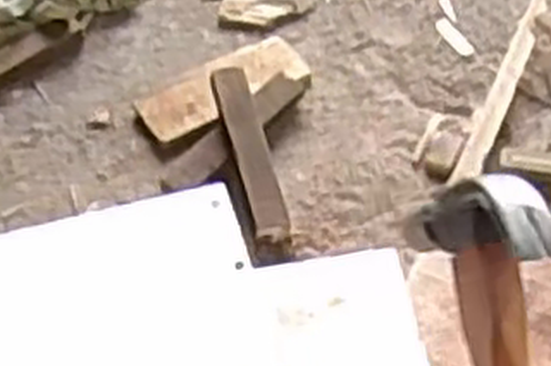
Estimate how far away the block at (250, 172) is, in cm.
99.8
